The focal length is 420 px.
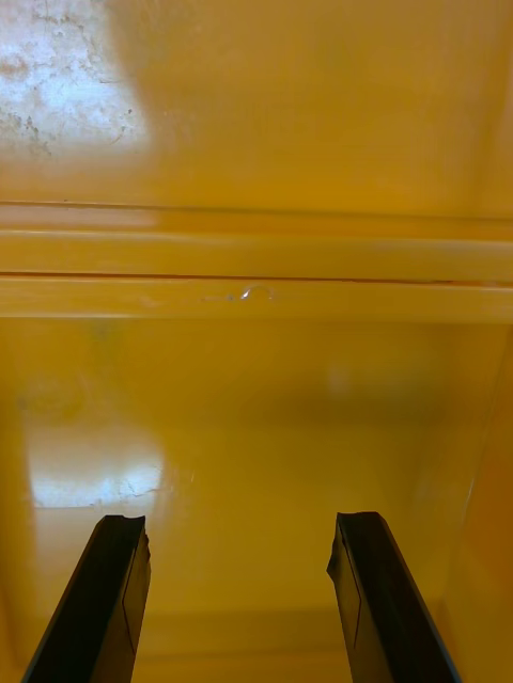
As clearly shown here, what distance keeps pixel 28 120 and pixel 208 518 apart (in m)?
0.233

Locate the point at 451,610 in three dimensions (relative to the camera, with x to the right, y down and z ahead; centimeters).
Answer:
(14.4, 19.7, 29.2)

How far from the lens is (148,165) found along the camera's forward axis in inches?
7.59

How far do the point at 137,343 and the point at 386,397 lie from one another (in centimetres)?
14.2

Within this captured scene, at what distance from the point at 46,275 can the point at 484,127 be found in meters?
0.205

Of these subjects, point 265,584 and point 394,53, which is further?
point 265,584

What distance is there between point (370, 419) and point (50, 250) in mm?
189

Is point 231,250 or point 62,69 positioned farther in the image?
point 62,69

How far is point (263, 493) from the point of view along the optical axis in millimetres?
255

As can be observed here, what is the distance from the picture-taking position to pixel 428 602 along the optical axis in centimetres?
29.8

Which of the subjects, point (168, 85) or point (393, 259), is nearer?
point (393, 259)

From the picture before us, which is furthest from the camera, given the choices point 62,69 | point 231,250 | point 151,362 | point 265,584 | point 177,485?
point 265,584

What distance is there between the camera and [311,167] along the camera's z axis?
0.650ft

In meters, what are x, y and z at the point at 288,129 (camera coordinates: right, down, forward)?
(0.019, -0.093, 0.192)

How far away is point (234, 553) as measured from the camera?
0.268 meters

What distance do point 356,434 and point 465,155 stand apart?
0.159 m

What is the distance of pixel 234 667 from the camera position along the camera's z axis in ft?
0.976

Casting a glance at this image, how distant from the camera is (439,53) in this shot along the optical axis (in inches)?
7.33

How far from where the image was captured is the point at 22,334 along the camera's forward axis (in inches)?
8.37

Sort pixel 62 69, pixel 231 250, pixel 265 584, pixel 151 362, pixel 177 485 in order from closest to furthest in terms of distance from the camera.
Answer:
pixel 231 250
pixel 62 69
pixel 151 362
pixel 177 485
pixel 265 584

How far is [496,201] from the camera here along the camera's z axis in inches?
8.26

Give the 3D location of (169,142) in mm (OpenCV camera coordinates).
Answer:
(-35, -86, 190)

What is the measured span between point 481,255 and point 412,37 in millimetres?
108
